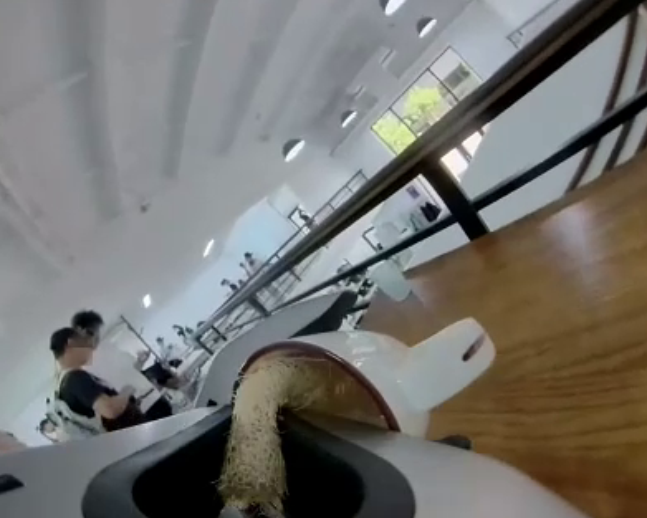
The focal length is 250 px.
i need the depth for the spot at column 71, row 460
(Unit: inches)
About 1.3 inches.
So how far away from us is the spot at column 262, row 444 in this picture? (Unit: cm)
About 7.5 centimeters.
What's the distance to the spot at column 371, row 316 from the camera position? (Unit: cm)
About 77.2 centimeters.
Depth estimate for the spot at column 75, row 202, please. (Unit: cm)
About 242.3 centimeters.
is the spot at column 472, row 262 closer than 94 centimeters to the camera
Yes.
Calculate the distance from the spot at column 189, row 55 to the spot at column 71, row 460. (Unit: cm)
About 400.3 centimeters.
